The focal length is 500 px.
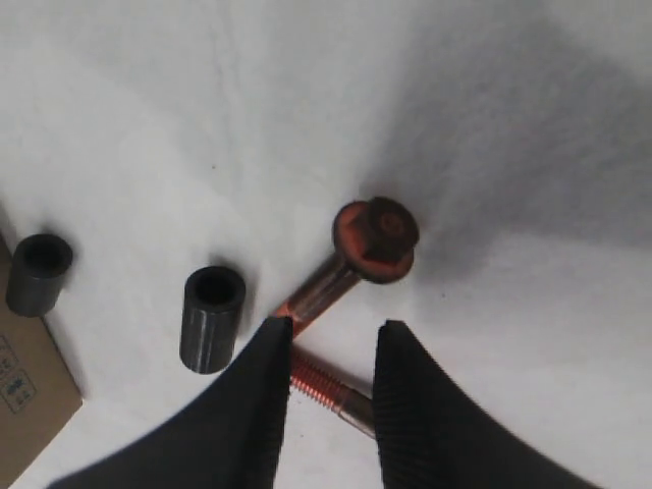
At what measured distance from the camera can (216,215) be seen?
0.477ft

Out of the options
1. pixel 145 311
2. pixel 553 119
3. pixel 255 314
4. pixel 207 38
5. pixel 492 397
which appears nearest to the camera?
pixel 553 119

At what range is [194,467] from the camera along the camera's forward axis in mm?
67

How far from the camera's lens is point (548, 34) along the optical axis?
8.7 cm

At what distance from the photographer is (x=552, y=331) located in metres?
0.118

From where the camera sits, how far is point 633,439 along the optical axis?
4.93 inches

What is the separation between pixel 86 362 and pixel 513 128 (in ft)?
0.704

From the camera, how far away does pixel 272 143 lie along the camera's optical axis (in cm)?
12.3

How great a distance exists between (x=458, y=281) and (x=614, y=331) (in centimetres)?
3.5

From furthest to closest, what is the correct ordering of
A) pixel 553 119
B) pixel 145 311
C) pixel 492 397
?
pixel 145 311
pixel 492 397
pixel 553 119

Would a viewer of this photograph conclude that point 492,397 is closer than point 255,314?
Yes

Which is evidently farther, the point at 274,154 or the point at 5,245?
the point at 5,245

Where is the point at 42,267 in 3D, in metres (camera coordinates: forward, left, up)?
(0.180, 0.103, -0.016)

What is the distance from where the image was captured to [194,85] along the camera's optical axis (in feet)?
0.407

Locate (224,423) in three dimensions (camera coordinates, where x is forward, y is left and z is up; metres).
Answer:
(0.080, 0.017, -0.032)

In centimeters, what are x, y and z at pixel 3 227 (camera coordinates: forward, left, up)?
(19.7, 12.8, -0.2)

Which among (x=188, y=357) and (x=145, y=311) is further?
(x=145, y=311)

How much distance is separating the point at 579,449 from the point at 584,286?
54 mm

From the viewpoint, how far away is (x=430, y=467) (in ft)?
0.246

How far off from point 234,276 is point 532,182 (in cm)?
9.2

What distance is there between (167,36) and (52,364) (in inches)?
6.95

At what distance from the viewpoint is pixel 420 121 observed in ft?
0.344

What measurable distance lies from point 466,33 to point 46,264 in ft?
0.535
